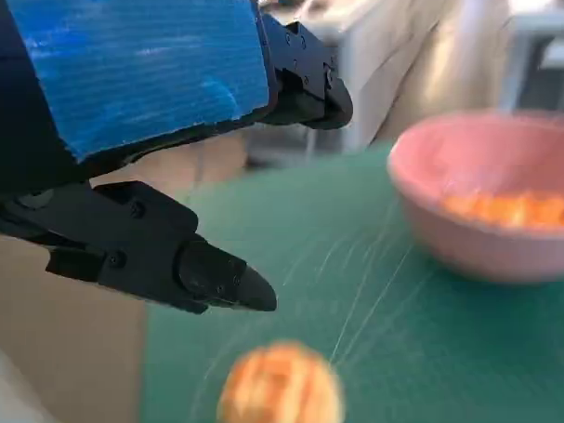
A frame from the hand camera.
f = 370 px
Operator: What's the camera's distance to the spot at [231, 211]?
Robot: about 46.2 cm
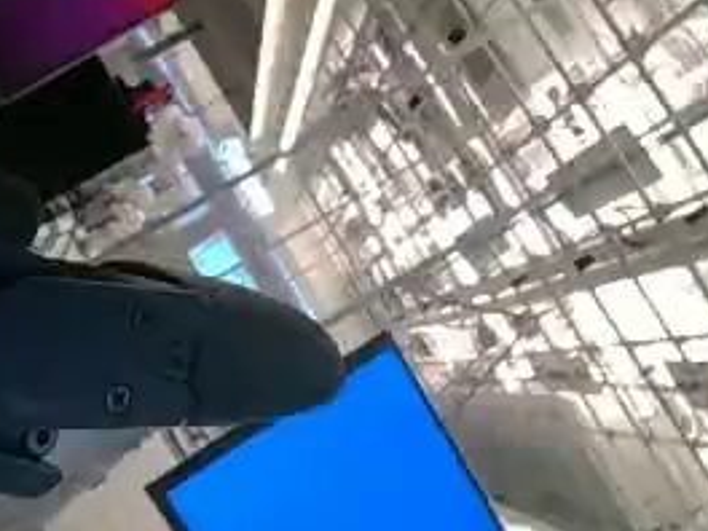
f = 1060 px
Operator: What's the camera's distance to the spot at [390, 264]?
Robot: about 568.8 cm
